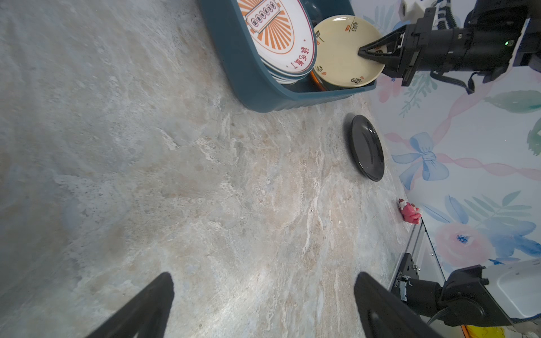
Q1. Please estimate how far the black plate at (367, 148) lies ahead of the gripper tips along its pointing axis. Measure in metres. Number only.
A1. 0.360

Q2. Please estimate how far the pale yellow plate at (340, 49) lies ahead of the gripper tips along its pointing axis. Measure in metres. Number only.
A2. 0.380

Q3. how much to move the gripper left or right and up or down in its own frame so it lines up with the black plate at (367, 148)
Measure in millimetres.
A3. right: 238, down: 67

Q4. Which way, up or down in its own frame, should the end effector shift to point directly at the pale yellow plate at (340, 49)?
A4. up

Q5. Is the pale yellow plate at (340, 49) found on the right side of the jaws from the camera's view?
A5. Yes

